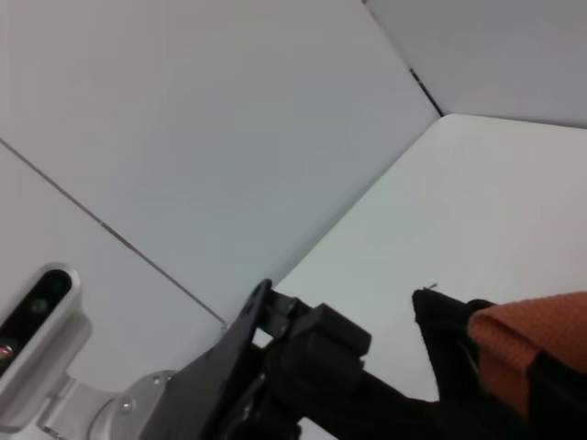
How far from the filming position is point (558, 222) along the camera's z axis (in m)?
0.470

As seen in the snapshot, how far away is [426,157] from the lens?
2.210ft

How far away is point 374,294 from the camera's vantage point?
55.7 centimetres

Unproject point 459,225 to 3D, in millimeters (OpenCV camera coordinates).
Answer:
(156, 4, 545)

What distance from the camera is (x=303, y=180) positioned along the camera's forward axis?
696mm

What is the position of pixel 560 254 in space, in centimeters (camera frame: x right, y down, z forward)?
(20.7, 2.6, 44.4)

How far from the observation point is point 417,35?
0.627 metres

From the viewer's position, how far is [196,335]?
69.9 centimetres

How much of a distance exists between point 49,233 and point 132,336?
158 millimetres

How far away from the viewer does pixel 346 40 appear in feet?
2.186

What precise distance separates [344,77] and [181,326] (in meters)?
0.366

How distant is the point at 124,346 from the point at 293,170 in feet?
0.960

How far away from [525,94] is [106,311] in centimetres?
51.2

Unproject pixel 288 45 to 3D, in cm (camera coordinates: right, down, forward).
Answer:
(-1.3, -20.3, 64.1)

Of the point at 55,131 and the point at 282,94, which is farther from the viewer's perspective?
the point at 282,94

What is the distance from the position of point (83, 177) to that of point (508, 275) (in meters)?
0.432

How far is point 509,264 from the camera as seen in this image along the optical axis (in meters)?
0.471

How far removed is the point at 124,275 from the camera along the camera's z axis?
640 millimetres

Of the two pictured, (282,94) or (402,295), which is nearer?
(402,295)

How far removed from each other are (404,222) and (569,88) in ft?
0.672

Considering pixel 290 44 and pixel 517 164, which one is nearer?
pixel 517 164
